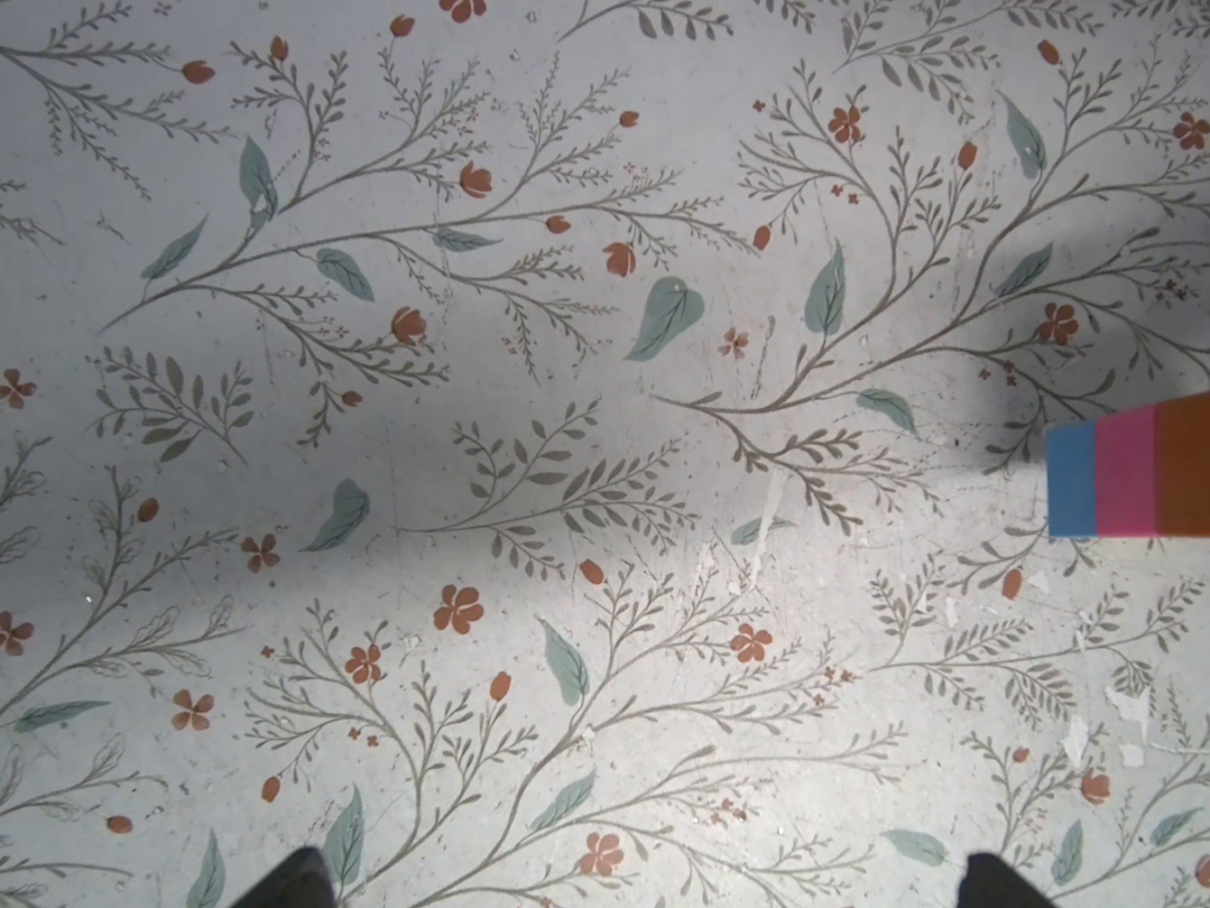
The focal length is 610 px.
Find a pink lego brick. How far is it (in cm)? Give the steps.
Location: (1129, 430)
Edges: (1125, 412), (1127, 535)
Size in pixels = √((1127 - 1125)² + (535 - 412)²) = 123 px
Actual size ≈ 3.1 cm
Distance = focal length · actual size / size in pixels = 610 · 3.1 / 123 = 15.4 cm
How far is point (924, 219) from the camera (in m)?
0.227
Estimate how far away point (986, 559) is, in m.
0.229
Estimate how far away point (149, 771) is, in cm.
20.4
